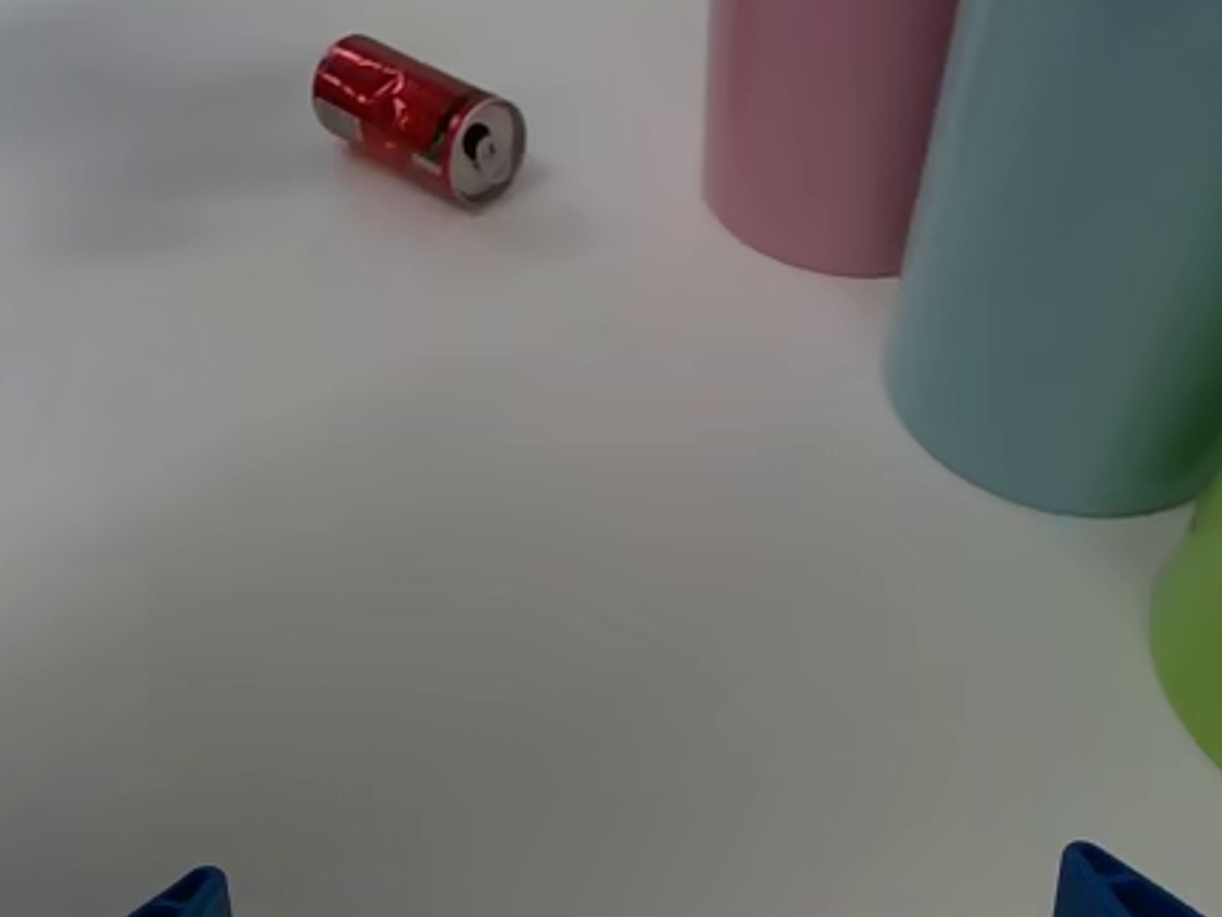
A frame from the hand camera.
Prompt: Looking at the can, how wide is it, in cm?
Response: Around 5.1 cm across.

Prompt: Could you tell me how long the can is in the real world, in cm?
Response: I make the can about 11.1 cm.

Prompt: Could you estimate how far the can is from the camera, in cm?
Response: 51.6 cm from the camera.

